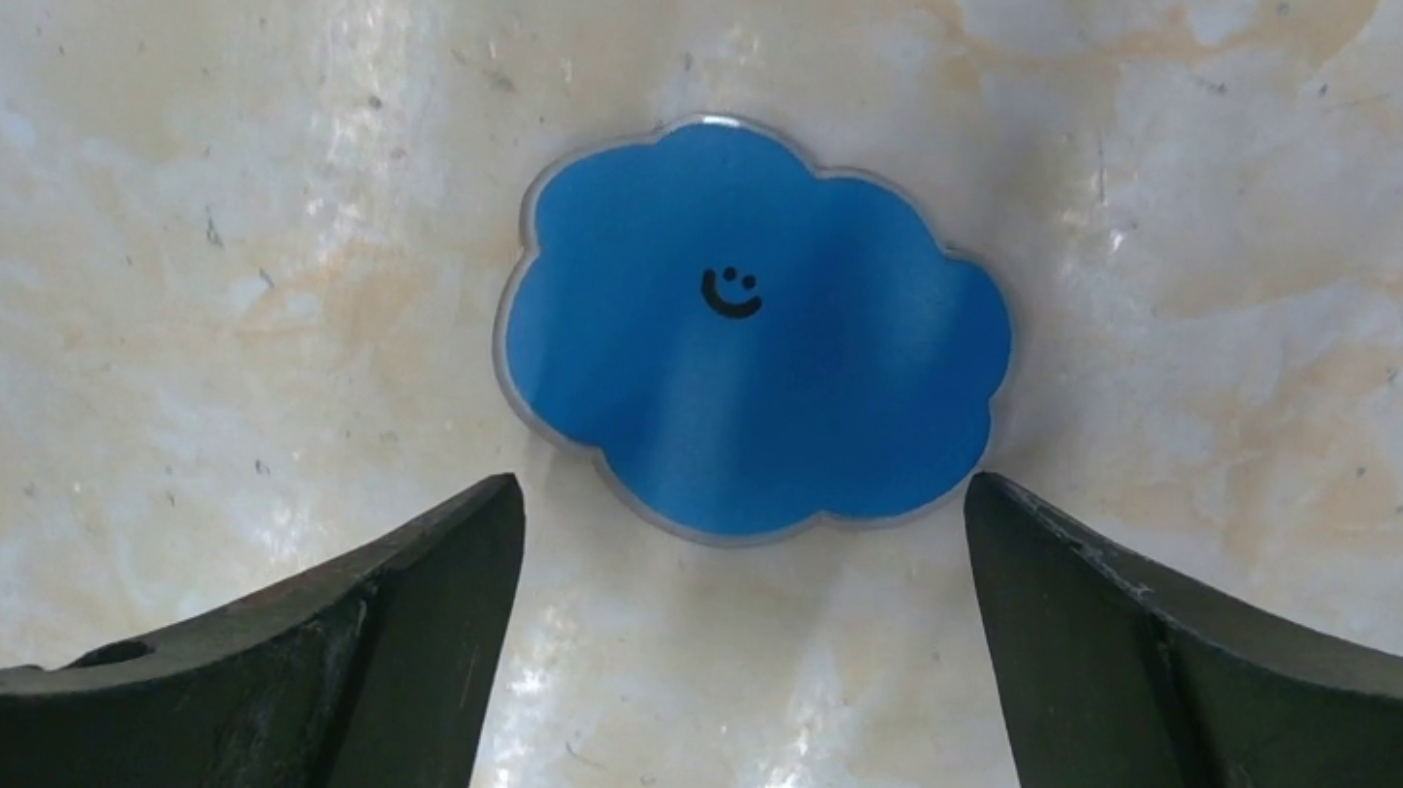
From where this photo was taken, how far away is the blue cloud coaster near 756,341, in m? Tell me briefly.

About 0.145 metres from the camera.

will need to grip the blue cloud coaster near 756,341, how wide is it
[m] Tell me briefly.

Close to 0.087 metres.

